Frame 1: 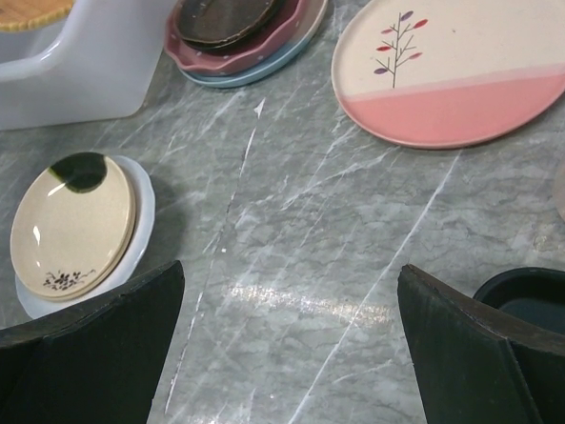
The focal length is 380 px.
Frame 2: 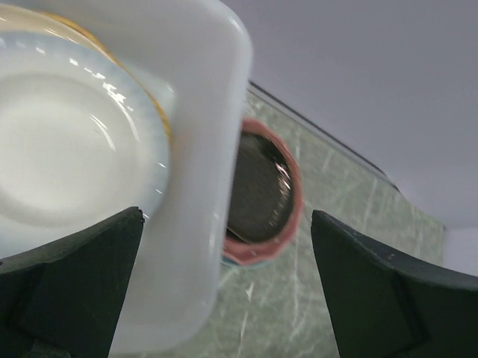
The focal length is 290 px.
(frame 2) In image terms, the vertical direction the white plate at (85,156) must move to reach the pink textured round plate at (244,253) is down.
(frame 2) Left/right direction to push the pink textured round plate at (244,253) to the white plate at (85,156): left.
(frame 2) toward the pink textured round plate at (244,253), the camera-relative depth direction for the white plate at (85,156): farther
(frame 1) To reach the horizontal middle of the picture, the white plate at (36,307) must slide right.
